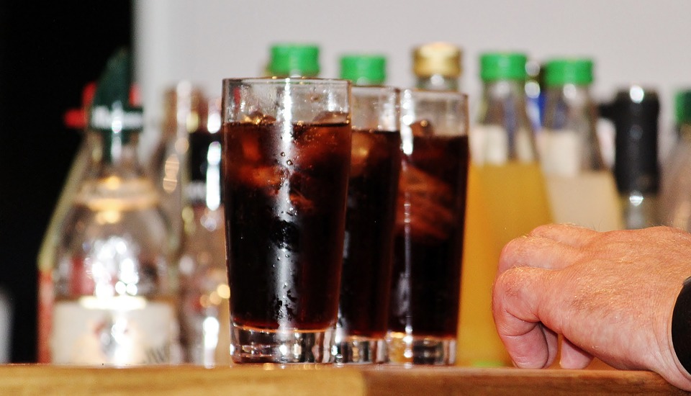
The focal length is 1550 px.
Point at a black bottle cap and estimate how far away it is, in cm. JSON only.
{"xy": [635, 139], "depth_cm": 126.0}
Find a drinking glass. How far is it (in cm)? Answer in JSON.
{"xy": [284, 214], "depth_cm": 74.7}
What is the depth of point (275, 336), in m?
0.747
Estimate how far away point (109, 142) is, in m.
1.088
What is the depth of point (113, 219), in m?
1.118
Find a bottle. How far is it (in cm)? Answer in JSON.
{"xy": [496, 199], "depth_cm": 110.2}
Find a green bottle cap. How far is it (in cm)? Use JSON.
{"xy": [115, 98], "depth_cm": 106.1}
